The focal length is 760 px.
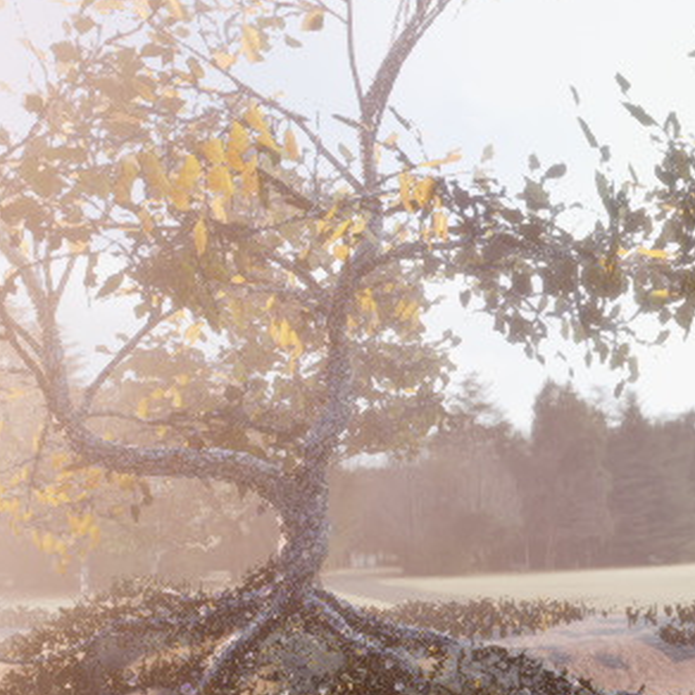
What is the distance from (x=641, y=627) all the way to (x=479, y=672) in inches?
878

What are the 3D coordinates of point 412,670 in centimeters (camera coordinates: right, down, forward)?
(180, 892, 1965)

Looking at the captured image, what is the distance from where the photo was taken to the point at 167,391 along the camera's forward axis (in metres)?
51.9

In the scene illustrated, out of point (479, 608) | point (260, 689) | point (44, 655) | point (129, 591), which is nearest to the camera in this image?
point (260, 689)

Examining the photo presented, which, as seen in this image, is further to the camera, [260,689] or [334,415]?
[334,415]

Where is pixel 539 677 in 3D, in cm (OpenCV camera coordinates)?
(550, 951, 2040)

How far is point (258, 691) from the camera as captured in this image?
755 inches

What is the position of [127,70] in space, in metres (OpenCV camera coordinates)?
(-6.72, -8.15, 25.43)

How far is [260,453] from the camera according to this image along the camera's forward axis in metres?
31.8

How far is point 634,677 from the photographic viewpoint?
3127 cm

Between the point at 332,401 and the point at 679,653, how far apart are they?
21.5 metres

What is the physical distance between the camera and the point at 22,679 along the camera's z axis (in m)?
20.3

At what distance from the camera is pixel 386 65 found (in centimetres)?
2809

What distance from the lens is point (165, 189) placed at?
16788 mm

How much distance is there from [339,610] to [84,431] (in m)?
10.4

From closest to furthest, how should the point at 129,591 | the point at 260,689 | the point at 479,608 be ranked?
the point at 260,689 → the point at 129,591 → the point at 479,608

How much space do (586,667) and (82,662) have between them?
22.2 meters

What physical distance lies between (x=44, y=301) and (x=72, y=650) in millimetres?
12895

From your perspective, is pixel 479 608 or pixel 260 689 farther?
pixel 479 608

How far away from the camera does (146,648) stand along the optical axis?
20.6 meters

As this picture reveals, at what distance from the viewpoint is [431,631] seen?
2295 cm

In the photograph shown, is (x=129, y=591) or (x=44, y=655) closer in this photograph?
(x=44, y=655)

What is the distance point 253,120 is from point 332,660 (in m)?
14.2
